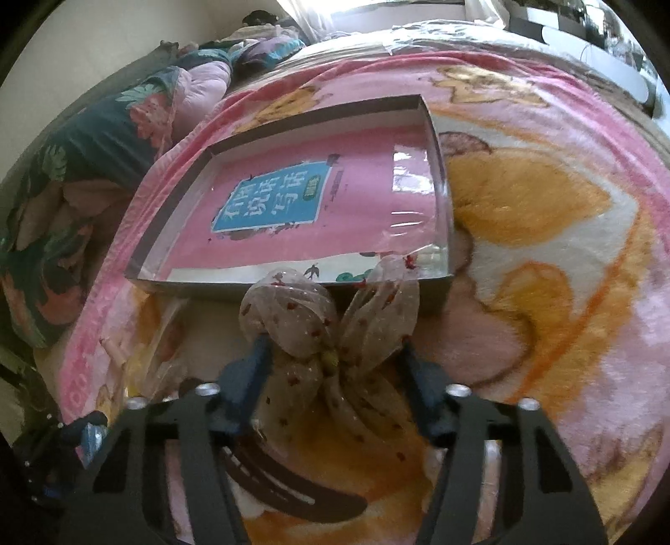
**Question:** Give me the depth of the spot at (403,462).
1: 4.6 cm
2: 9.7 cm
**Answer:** 2

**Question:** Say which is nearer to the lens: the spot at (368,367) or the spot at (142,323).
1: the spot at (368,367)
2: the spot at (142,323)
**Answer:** 1

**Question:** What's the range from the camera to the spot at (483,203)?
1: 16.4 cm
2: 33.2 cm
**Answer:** 1

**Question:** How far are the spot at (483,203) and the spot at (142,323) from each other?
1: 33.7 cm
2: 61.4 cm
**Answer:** 1

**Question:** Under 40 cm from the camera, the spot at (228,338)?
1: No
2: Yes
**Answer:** 2

